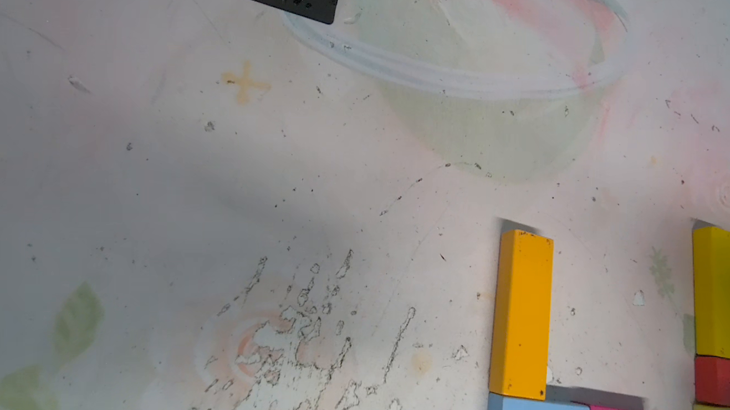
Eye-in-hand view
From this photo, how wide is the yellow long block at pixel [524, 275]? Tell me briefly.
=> Looks like 0.032 m.
